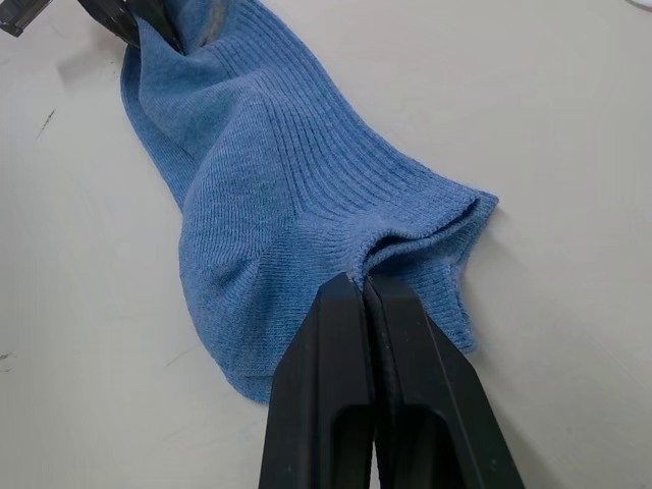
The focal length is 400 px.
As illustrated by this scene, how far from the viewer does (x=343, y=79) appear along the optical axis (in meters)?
0.17

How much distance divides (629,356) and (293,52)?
0.16 meters

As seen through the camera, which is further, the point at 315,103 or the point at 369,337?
the point at 315,103

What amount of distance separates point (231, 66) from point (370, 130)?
0.260 ft

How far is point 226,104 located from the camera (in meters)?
0.16

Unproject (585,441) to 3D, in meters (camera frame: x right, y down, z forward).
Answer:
(0.065, 0.049, 0.097)

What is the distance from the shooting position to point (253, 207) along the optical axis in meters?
0.13

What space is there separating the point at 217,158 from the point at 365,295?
3.18 inches

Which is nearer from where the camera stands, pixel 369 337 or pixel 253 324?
pixel 369 337

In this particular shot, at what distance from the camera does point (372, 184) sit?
0.429 ft

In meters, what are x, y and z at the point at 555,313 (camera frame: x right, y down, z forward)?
(0.064, 0.019, 0.110)

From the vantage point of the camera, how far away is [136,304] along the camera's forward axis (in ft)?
0.46

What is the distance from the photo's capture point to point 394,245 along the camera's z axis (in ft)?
0.35

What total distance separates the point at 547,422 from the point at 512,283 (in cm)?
3.7

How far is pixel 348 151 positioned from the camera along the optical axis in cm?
14.0

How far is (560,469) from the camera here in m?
0.10

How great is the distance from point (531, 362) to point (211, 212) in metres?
0.10

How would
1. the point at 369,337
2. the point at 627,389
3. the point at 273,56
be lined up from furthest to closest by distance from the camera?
the point at 273,56
the point at 627,389
the point at 369,337

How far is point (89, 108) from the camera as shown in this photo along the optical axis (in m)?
0.20

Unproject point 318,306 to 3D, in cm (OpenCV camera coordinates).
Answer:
(-0.1, 1.2, 7.5)

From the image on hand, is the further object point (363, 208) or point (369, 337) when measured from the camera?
point (363, 208)

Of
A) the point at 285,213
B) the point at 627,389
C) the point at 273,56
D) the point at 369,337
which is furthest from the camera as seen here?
the point at 273,56

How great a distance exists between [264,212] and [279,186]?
0.45 inches
